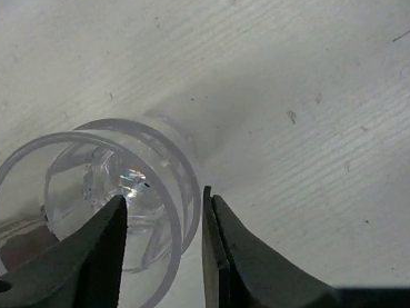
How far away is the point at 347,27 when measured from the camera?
0.679ft

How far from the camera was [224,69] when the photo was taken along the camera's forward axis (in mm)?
218

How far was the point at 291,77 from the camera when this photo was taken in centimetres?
21.5

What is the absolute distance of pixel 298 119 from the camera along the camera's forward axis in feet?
0.719

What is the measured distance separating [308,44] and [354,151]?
5.8cm

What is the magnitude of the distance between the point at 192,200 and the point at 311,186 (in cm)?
6.2

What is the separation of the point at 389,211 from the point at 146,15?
15.8 centimetres

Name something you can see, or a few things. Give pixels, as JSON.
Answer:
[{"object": "upright clear glass", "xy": [87, 175]}]

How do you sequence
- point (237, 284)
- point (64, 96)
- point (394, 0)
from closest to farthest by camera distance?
1. point (237, 284)
2. point (394, 0)
3. point (64, 96)

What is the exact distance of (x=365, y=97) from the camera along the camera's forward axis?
0.213 metres

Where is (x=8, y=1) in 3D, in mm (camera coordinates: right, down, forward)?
(-103, -80, 222)

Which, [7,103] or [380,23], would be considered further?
[7,103]

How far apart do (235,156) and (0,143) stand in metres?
0.133

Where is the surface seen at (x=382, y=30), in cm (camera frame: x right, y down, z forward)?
(8.4, -5.8, 20.6)

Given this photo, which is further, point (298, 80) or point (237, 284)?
point (298, 80)

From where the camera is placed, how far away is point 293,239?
234mm

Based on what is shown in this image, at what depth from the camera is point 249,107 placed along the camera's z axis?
0.723ft

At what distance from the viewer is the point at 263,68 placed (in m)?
0.216
